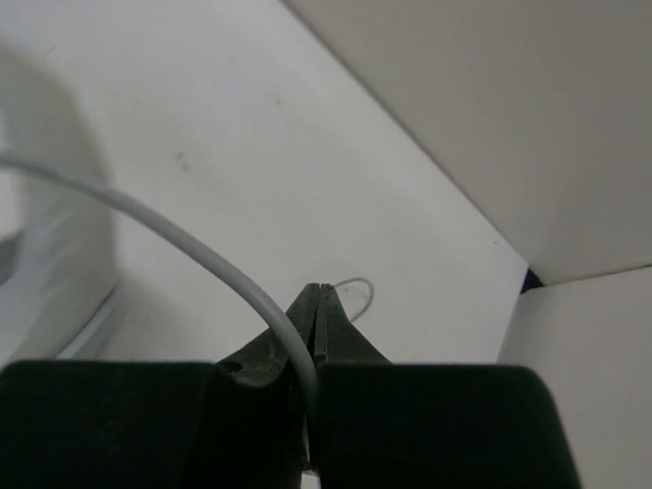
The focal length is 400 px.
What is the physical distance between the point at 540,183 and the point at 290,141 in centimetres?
38.4

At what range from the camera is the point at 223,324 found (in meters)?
0.45

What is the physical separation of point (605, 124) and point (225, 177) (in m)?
0.48

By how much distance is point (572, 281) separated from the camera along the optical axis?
717 mm

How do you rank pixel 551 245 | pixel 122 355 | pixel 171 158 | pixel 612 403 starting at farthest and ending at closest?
1. pixel 551 245
2. pixel 612 403
3. pixel 171 158
4. pixel 122 355

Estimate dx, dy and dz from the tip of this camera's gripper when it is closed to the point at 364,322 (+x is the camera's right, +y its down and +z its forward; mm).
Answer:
(45, 90, 394)

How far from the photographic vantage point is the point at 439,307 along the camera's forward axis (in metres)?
0.62

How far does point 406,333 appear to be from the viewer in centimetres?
57.3

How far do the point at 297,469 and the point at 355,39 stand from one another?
2.048ft

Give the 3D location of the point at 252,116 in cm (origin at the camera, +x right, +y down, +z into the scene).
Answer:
(-11.1, -16.7, 53.3)

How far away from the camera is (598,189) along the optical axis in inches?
22.28

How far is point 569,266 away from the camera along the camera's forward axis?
0.70 meters

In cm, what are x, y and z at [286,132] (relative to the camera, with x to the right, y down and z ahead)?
(-6.7, -15.1, 55.4)

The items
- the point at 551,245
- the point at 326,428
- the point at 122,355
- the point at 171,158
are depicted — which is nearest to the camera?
the point at 326,428

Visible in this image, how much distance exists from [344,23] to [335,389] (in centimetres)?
64.2

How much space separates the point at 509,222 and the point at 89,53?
663 mm

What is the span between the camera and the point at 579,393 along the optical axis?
559 millimetres

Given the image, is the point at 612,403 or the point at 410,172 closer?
the point at 612,403

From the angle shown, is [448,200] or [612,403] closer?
[612,403]

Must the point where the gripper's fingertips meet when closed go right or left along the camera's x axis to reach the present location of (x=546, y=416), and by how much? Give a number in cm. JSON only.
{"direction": "right", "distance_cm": 2.3}

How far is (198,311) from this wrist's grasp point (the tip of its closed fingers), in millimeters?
330

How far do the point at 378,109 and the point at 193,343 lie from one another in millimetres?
454

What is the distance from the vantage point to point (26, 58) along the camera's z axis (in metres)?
0.41

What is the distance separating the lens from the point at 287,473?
7.3 centimetres

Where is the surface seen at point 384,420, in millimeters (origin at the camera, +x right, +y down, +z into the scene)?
(4, 14, 31)

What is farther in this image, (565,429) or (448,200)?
(448,200)

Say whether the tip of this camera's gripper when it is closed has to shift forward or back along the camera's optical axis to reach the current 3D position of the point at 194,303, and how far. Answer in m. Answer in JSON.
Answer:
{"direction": "forward", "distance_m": 0.291}
